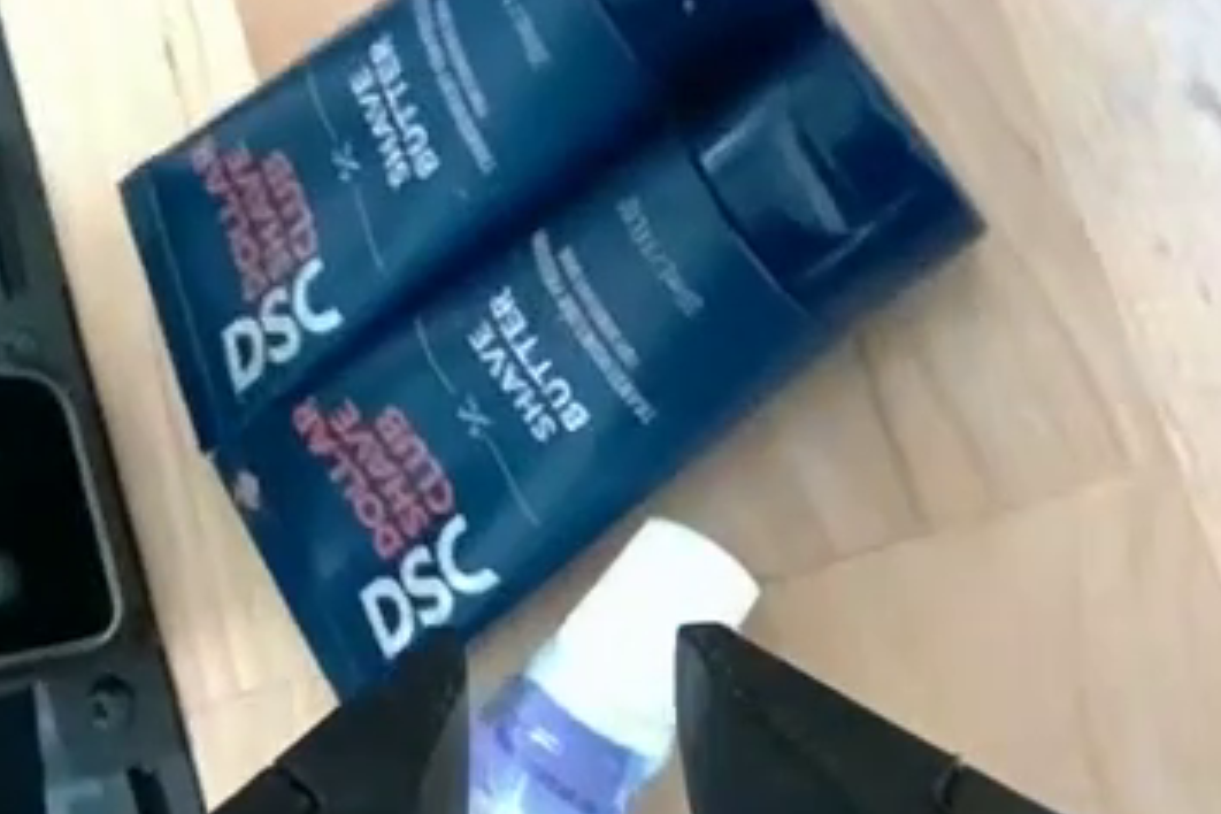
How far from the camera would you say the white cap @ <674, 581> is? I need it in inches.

Approximately 5.1 inches.

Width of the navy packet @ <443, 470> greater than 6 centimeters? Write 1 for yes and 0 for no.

0

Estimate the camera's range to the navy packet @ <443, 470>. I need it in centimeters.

Approximately 13.8 centimeters.

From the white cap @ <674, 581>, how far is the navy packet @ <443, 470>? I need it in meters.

Approximately 0.031 meters.

